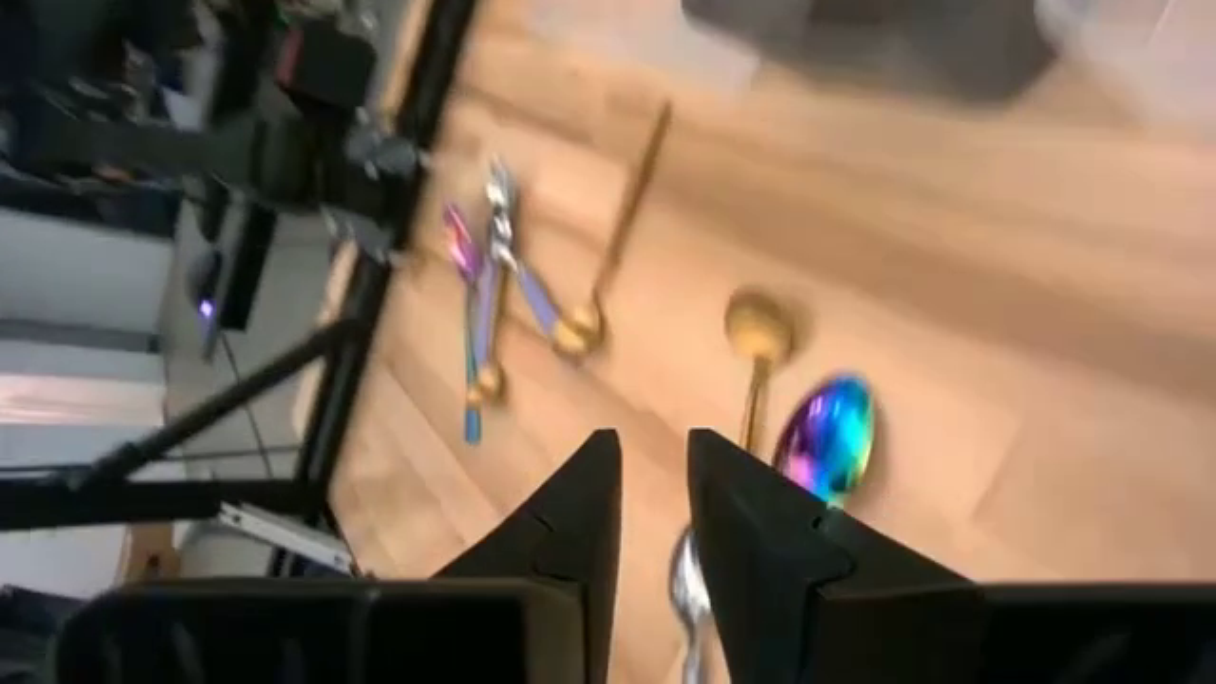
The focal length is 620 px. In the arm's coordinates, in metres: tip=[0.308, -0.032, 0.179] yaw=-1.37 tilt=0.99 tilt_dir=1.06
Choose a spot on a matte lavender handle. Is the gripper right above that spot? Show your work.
Matte lavender handle: pixel (534, 287)
Spot straight below the gripper: (1010, 464)
Gap right in the image ≈ -0.295 m
Gap up in the image ≈ 0.139 m
Image right, in the arm's axes = (cos(yaw), sin(yaw)) = (cos(-1.37), sin(-1.37)) = (0.199, -0.980)
Image up, in the arm's axes = (-sin(yaw), cos(yaw)) = (0.980, 0.199)
Move = gap right * image right + gap up * image up = -0.295 * (0.199, -0.980) + 0.139 * (0.980, 0.199) = (0.078, 0.317) m
Goal = tip + move = (0.308, -0.032) + (0.078, 0.317) = (0.386, 0.285) m
Length of the move = sqrt(0.078^2 + 0.317^2) = 0.326 m
Lined up (within 0.02 m)? 0.326 >= 0.02, so no
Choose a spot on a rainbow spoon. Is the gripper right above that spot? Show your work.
Rainbow spoon: pixel (825, 443)
Spot straight below the gripper: (1010, 464)
Gap right in the image ≈ -0.068 m
Gap up in the image ≈ 0.011 m
Image right, in the arm's axes = (cos(yaw), sin(yaw)) = (cos(-1.37), sin(-1.37)) = (0.199, -0.980)
Image up, in the arm's axes = (-sin(yaw), cos(yaw)) = (0.980, 0.199)
Move = gap right * image right + gap up * image up = -0.068 * (0.199, -0.980) + 0.011 * (0.980, 0.199) = (-0.003, 0.069) m
Goal = tip + move = (0.308, -0.032) + (-0.003, 0.069) = (0.305, 0.037) m
Length of the move = sqrt((-0.003)^2 + 0.069^2) = 0.069 m
Lined up (within 0.02 m)? 0.069 >= 0.02, so no
